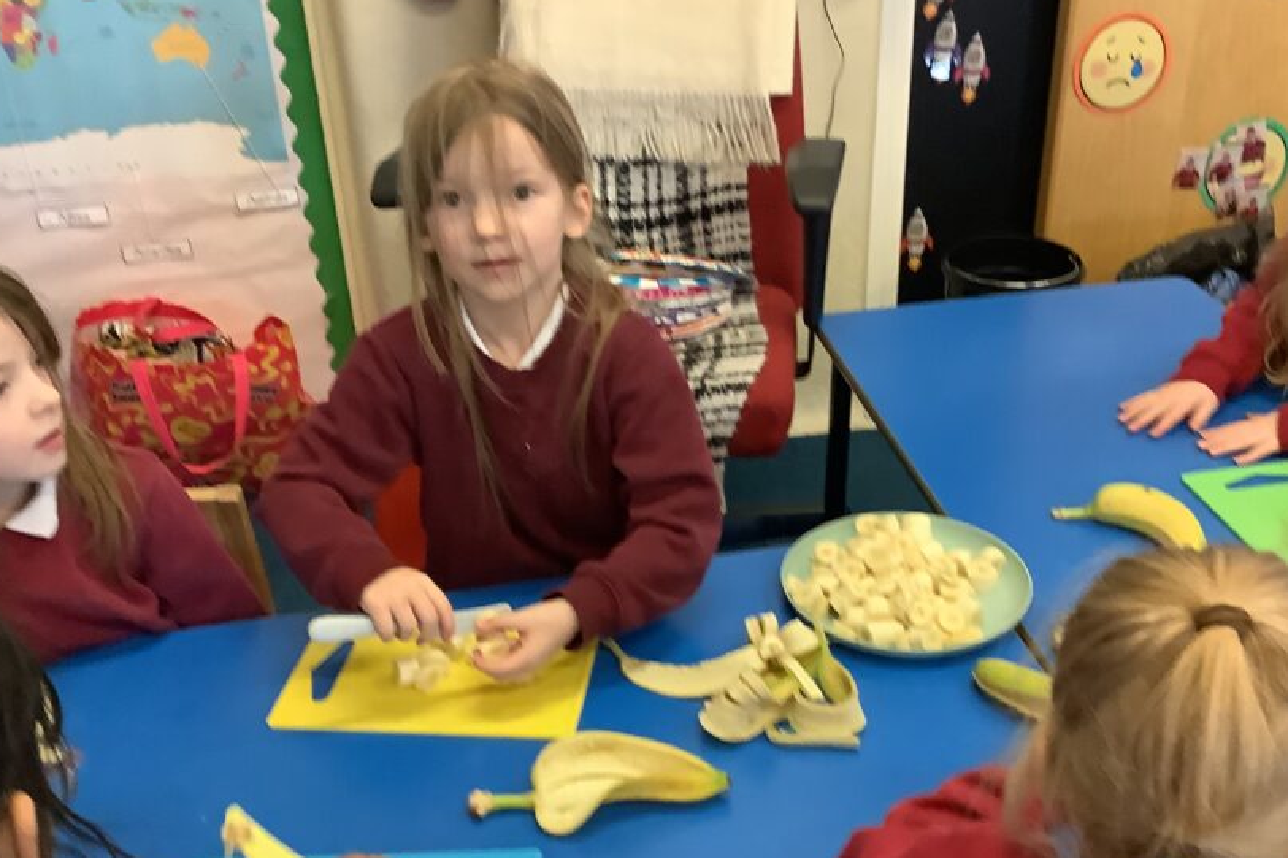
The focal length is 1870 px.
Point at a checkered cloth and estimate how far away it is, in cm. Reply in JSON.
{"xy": [693, 232], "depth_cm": 262.3}
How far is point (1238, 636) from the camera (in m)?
1.14
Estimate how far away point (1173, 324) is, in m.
2.20
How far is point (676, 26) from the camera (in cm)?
252.6
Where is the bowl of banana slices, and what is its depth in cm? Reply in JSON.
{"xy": [906, 582], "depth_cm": 165.4}
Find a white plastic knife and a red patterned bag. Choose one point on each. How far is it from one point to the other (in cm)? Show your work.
White plastic knife: at (364, 624), depth ≈ 158.6 cm
Red patterned bag: at (189, 389), depth ≈ 277.3 cm
Gap across the image ≈ 56.0 cm
Depth gap = 277.3 - 158.6 = 118.7 cm
Straight-line distance = √(gap across the image² + depth gap²) = √(56.0² + 118.7²) = 131.2 cm
